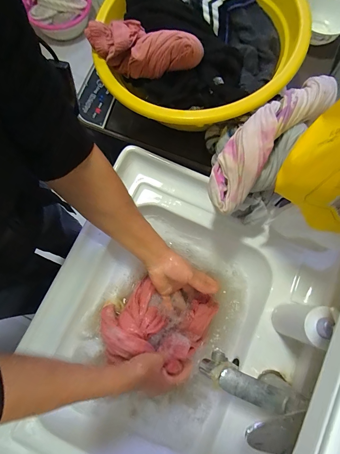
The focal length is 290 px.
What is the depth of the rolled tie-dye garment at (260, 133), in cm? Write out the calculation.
Opposite edges: (211, 202), (335, 79)
Physical size ≈ 26.8 cm
Apparent size = sqrt((335 - 211)^2 + (202 - 79)^2) = 175 px
Distance from the camera = focal length * physical size / apparent size = 290 * 26.8 / 175 = 44.4 cm
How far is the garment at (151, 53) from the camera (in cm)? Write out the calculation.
Opposite edges: (92, 48), (203, 48)
Physical size ≈ 18.3 cm
Apparent size = 203 - 92 = 111 px
Distance from the camera = focal length * physical size / apparent size = 290 * 18.3 / 111 = 47.8 cm
